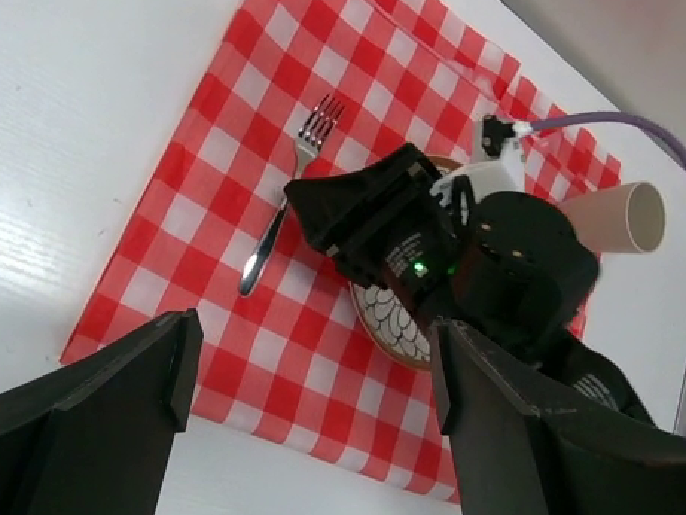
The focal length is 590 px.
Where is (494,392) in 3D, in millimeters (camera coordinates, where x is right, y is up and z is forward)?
(25, -23, 98)

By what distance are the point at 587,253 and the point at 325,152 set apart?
28.5 centimetres

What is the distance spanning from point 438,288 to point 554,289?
0.09 meters

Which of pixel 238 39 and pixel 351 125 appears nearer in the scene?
pixel 238 39

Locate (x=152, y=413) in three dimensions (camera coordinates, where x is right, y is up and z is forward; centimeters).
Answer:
(-4.1, -3.3, 12.3)

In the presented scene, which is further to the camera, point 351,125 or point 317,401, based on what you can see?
point 351,125

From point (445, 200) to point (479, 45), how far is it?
1.006 feet

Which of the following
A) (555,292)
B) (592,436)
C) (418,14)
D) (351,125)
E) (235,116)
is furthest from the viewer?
(418,14)

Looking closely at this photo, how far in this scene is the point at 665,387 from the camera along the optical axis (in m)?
0.82

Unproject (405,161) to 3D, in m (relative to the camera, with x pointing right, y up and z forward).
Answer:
(0.042, 0.064, 0.392)

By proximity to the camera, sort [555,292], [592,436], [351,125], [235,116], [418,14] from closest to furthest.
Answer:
1. [592,436]
2. [555,292]
3. [235,116]
4. [351,125]
5. [418,14]

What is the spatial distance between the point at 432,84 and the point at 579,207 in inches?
9.03

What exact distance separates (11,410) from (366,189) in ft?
1.10

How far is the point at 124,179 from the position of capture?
0.44 metres

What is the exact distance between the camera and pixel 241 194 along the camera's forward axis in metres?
0.49

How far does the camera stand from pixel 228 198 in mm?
480

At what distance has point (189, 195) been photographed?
0.46m

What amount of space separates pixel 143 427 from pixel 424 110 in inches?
20.59

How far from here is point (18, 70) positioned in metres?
0.41

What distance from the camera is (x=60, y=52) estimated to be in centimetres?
42.0

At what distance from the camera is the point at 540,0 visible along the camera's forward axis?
0.66 m

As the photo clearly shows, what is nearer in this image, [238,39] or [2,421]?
[2,421]

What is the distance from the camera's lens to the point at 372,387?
0.54 metres
